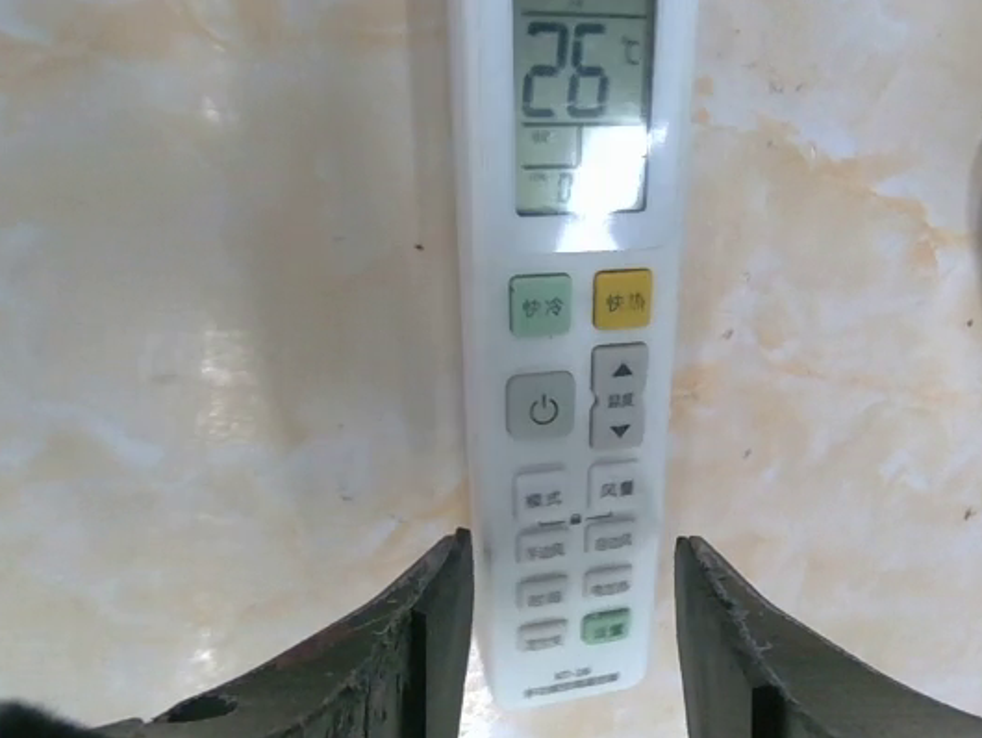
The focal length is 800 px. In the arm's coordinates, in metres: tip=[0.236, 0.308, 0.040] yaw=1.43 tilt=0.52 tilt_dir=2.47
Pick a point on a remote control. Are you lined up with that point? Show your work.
Remote control: at (569, 54)
Where the gripper would land: (568, 538)
Error right in the image ≈ 0.000 m
Error up in the image ≈ 0.083 m
Image right, in the arm's axes = (cos(yaw), sin(yaw)) = (cos(1.43), sin(1.43)) = (0.140, 0.990)
Image up, in the arm's axes = (-sin(yaw), cos(yaw)) = (-0.990, 0.140)
Move = error right × image right + error up × image up = 0.000 × (0.140, 0.990) + 0.083 × (-0.990, 0.140) = (-0.082, 0.012) m
New position = tip + move = (0.236, 0.308) + (-0.082, 0.012) = (0.154, 0.320) m
Distance to move = √((-0.082)² + 0.012²) = 0.083 m
Lined up (within 0.02 m)? 0.083 ≥ 0.02, so no
